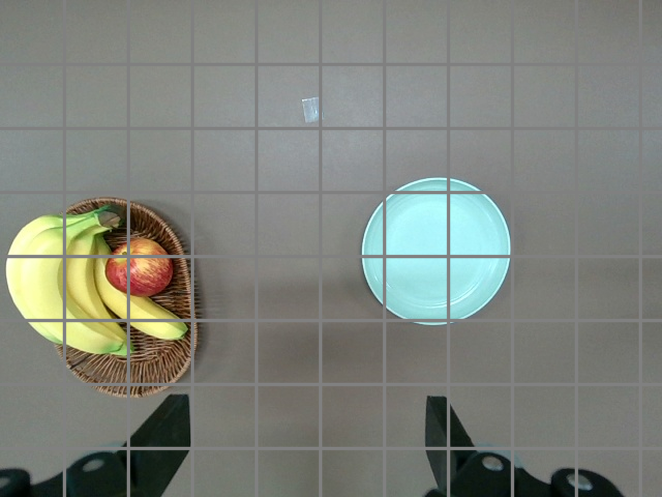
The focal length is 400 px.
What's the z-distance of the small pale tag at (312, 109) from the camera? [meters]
0.531
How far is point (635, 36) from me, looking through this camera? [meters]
0.510
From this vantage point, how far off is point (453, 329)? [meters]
0.571
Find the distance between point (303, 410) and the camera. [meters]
0.593
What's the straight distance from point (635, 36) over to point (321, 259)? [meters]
0.496
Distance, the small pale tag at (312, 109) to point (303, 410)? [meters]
0.429
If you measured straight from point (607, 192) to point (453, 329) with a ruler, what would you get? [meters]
0.280
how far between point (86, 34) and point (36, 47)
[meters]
0.069
